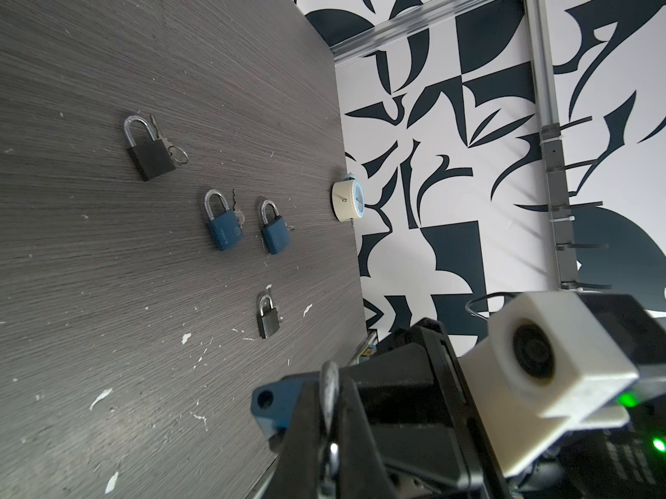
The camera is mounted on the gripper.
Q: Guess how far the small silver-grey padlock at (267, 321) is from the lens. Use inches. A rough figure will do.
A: 15in.
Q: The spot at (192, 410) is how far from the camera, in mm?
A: That's 275mm.
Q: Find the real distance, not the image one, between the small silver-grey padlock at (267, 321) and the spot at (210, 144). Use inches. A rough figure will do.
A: They're about 9in apart.
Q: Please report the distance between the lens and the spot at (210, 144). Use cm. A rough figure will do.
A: About 32cm from the camera.
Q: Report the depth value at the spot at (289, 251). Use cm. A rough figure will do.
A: It's 45cm away.
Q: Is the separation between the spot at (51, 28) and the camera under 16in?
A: yes
